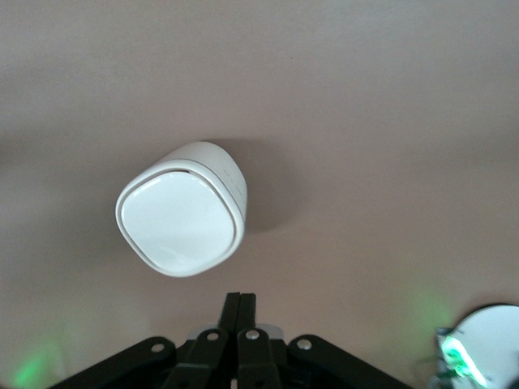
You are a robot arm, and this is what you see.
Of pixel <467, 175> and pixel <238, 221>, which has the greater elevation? pixel <238, 221>
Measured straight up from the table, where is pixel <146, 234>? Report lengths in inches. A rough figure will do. 6 inches
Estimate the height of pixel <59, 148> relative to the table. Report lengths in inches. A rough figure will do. 0 inches
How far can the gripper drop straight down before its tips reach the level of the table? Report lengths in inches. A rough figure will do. 12 inches
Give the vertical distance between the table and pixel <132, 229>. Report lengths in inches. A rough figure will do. 6 inches
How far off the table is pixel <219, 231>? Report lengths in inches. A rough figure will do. 5 inches
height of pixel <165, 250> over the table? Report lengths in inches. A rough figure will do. 6 inches
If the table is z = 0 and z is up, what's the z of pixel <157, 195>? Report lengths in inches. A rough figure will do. 5 inches
